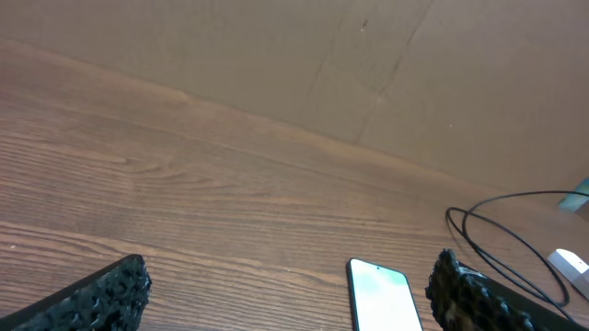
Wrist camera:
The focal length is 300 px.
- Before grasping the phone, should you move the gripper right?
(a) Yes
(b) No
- (a) Yes
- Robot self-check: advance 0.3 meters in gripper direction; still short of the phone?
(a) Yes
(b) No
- (b) No
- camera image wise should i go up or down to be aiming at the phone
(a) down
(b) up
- (a) down
